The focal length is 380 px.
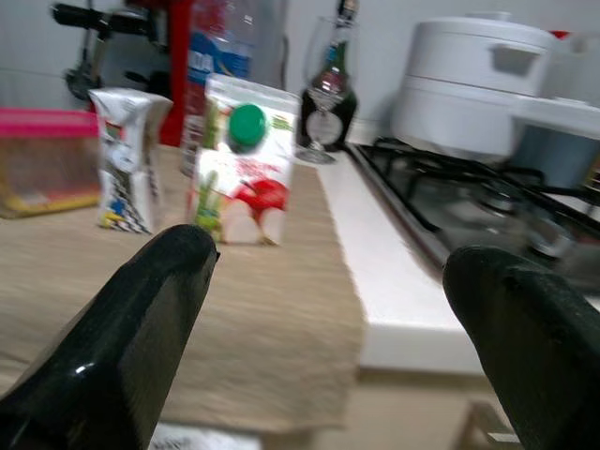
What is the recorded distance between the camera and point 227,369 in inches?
8.70

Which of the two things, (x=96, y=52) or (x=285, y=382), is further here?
(x=96, y=52)

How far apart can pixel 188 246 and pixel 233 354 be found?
150 millimetres

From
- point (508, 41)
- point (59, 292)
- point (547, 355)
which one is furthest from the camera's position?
point (508, 41)

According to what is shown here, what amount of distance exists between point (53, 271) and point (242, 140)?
0.468 feet

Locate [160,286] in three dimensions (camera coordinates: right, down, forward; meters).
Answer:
(-0.025, 0.012, 0.068)

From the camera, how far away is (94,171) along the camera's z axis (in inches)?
11.34

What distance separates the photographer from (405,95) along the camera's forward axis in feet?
1.857

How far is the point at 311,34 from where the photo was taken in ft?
2.234

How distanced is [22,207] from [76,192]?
35 mm

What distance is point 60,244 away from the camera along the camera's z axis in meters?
0.250

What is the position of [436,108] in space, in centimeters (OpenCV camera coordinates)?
(18.6, -15.6, 52.1)

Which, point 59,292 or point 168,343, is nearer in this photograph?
point 168,343

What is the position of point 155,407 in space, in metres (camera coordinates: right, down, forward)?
(-0.027, 0.035, 0.071)

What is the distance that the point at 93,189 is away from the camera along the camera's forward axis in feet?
0.965

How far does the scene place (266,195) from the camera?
0.915 ft

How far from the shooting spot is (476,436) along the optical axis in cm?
29.9

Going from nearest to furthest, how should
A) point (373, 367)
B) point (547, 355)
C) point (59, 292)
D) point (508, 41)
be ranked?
point (547, 355), point (59, 292), point (373, 367), point (508, 41)

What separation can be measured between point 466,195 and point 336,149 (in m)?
0.259

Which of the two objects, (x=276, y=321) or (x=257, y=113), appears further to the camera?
(x=257, y=113)

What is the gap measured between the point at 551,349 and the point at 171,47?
1.728 feet

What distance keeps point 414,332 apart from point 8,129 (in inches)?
11.42

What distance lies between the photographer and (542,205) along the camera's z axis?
391mm
